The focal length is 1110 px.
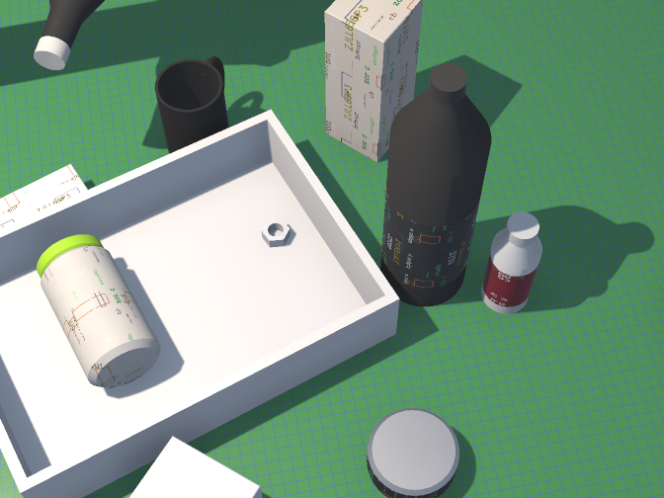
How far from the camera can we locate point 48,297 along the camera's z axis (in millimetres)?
1085

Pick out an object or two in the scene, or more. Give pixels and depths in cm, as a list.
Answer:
- box (370, 69): 110.5 cm
- can (412, 455): 101.7 cm
- mug (191, 93): 119.7 cm
- nut (276, 226): 117.4 cm

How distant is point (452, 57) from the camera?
51.37 inches

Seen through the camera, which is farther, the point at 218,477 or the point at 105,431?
the point at 105,431

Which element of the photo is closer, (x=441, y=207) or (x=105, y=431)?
(x=441, y=207)

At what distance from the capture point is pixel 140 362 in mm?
1063

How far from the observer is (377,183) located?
1.21 metres

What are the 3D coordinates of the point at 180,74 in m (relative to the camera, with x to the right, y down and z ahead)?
(-0.158, -0.182, 1.167)

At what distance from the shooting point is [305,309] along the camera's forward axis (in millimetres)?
1131

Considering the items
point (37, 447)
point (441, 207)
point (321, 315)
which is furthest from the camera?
point (321, 315)

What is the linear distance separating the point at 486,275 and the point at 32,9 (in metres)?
0.65

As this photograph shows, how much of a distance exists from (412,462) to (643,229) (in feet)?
1.24

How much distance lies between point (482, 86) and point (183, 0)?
1.238 ft

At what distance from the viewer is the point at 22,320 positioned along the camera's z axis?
1126 mm

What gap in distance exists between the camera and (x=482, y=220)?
46.79 inches

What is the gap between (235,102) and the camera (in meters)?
1.27

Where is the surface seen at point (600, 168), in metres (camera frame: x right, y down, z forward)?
(0.297, -0.089, 1.223)

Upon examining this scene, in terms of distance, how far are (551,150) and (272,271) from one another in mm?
345
